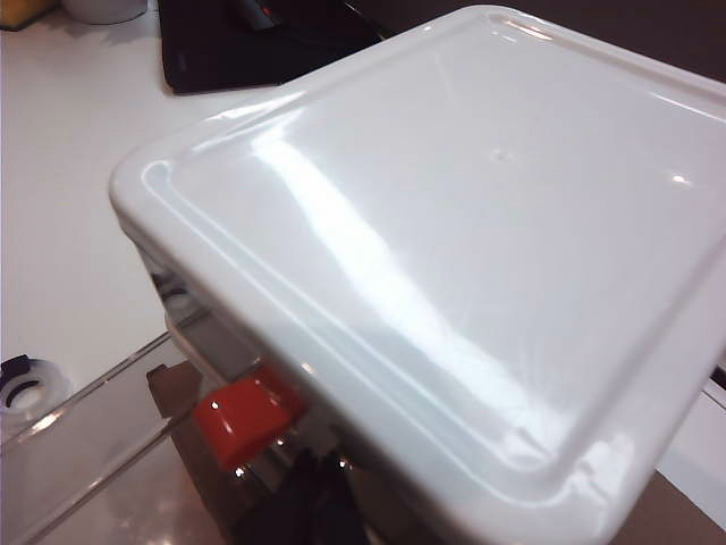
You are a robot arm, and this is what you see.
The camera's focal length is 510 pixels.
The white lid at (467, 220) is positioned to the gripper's right.
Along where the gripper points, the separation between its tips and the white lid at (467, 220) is 4.8 cm.
